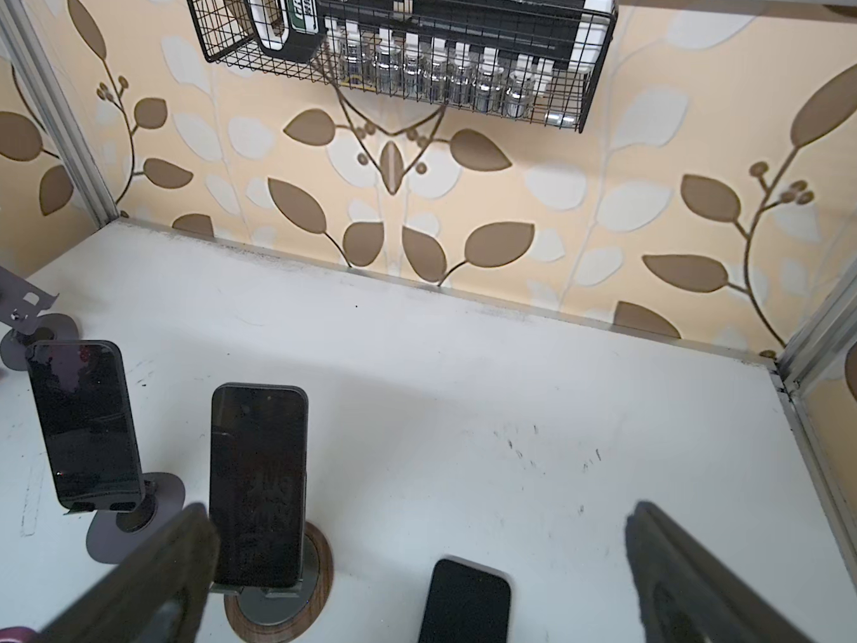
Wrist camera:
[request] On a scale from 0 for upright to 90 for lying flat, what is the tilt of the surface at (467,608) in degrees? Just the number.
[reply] 88
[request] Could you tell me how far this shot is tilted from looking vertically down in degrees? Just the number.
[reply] 46
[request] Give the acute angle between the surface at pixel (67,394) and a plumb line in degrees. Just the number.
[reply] 25
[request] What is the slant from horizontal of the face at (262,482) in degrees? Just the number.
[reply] 54
